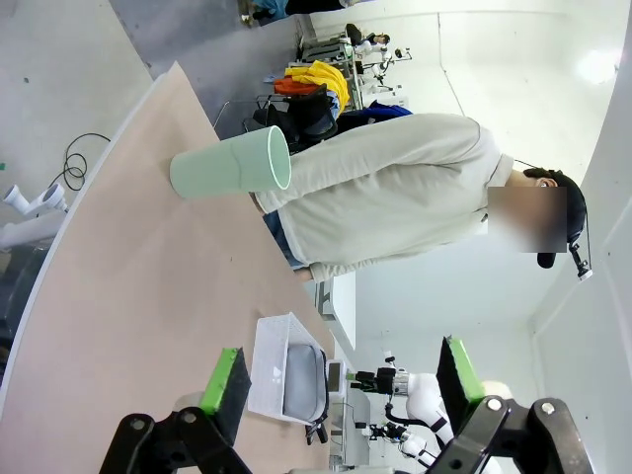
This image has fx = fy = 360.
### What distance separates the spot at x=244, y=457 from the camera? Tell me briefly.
The spot at x=244, y=457 has a depth from the camera of 58.1 cm.

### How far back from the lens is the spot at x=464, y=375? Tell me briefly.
The depth of the spot at x=464, y=375 is 10.6 cm.

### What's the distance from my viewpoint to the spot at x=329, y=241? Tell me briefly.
In this image, the depth of the spot at x=329, y=241 is roughly 95.6 cm.

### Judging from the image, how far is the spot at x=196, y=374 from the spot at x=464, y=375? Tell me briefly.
The 3D distance between the spot at x=196, y=374 and the spot at x=464, y=375 comes to 46.9 cm.

